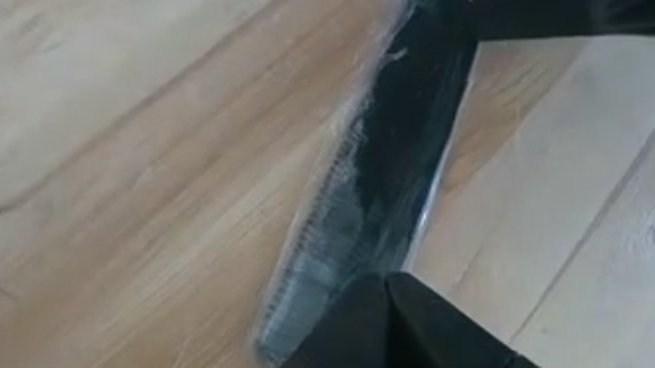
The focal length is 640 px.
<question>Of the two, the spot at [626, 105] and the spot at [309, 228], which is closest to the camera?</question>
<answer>the spot at [309, 228]</answer>
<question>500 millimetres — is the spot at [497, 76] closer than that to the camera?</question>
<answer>yes</answer>
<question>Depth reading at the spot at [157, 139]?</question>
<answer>roughly 153 millimetres</answer>
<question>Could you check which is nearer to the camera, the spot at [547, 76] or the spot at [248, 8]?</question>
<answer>the spot at [248, 8]</answer>
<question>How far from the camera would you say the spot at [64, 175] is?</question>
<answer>roughly 142 millimetres</answer>
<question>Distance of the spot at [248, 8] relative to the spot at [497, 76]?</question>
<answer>roughly 86 millimetres</answer>
